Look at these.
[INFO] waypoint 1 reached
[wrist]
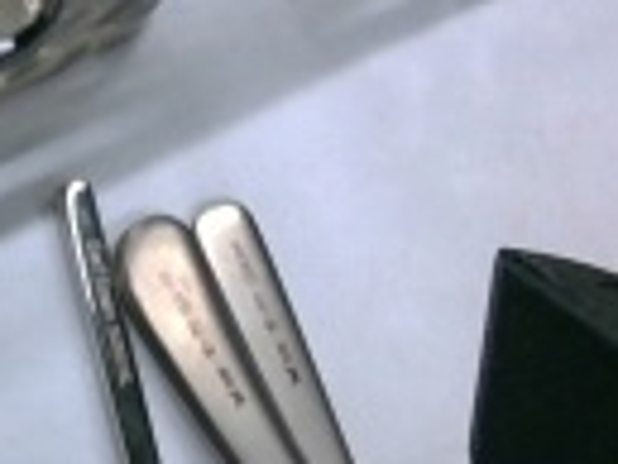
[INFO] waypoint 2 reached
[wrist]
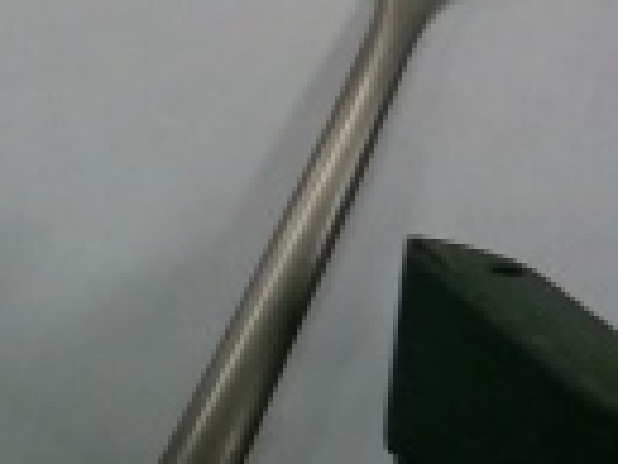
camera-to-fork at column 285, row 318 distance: 13 cm
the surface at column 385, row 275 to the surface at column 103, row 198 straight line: 3 cm
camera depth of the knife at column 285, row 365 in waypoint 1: 21 cm
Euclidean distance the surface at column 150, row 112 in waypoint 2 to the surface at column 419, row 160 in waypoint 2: 3 cm
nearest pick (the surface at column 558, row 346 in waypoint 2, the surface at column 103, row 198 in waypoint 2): The surface at column 558, row 346 in waypoint 2
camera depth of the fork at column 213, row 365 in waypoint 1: 20 cm
